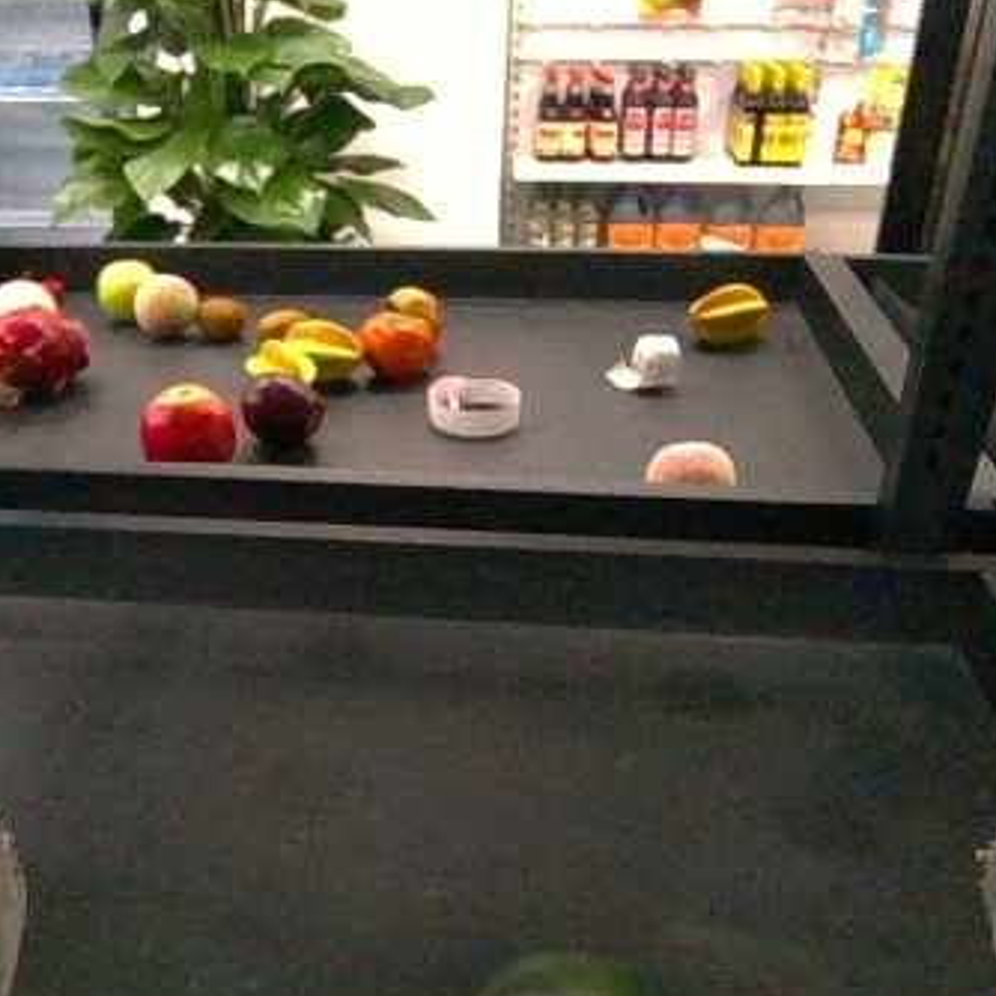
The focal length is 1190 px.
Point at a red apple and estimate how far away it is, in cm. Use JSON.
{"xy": [186, 421], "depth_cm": 113.6}
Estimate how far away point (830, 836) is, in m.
0.722
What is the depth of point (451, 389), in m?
1.287
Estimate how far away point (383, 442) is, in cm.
123.1
